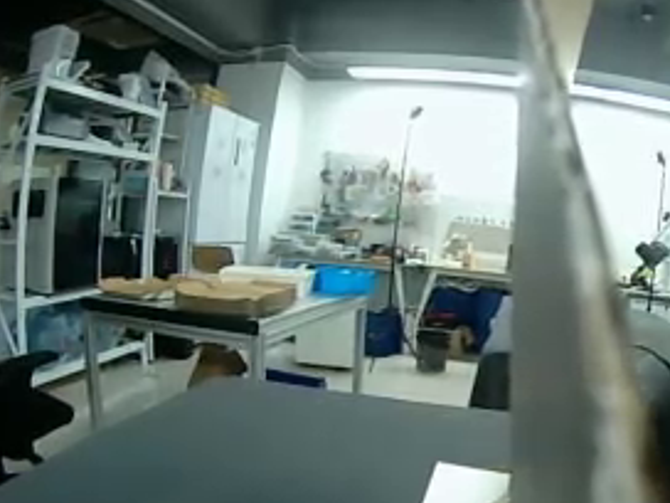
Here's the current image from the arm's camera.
What's the range from the camera to the point at (341, 97) in feet? No need to be exact. Don't use digits.
seventeen feet
depth check: the point at (592, 43) vs the point at (153, 482), which is farther
the point at (592, 43)
Tell me the distance from the viewpoint to the point at (134, 376). Answer in feet. No need to be exact. Don't use digits.
eleven feet
